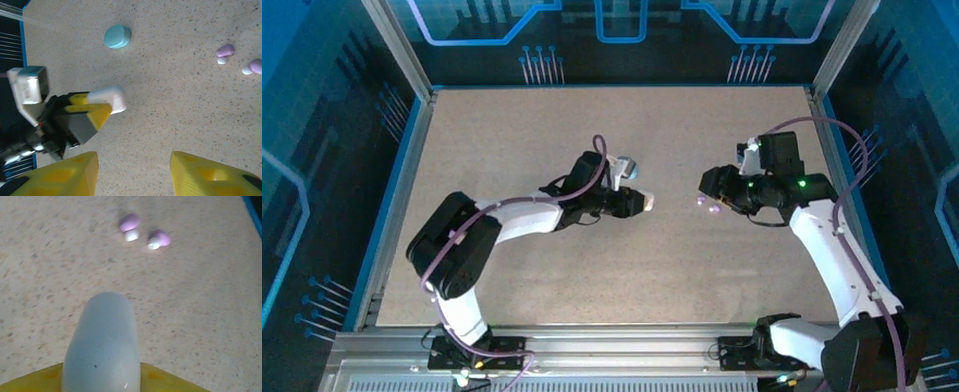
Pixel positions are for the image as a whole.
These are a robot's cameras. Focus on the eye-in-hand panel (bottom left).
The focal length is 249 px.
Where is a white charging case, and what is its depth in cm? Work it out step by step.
Location: (101, 354)
Endpoints: (63, 365), (139, 365)
Span in the image = 139 − 63 = 76 px
True span ≈ 2.1 cm
Depth = focal length × true span ÷ span in the image = 249 × 2.1 ÷ 76 = 6.9 cm
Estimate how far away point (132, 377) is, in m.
0.063
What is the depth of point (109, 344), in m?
0.066
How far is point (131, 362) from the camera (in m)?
0.065
